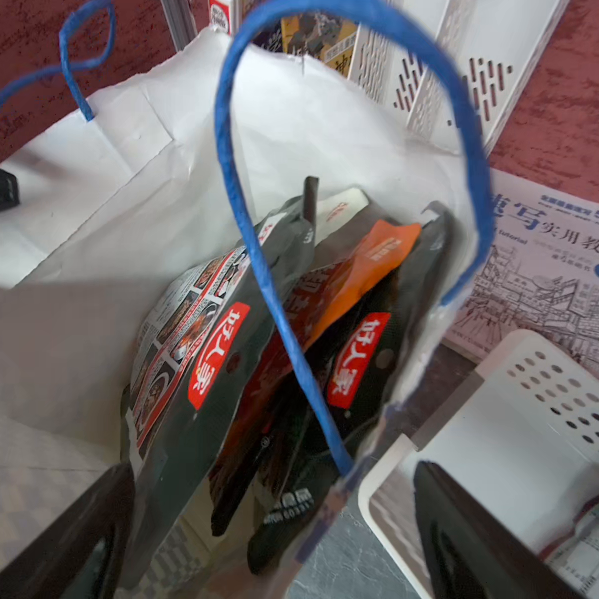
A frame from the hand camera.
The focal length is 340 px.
Ignoring sideways offset, the white basket at 542,438 is ahead of the fingertips along the tool axis by 0.173 metres.
In the pointing direction, the distance still to close between the jaws and the bag at 3,470 is 0.038 metres.
In this image, the white basket at 542,438 sits on the gripper's right.
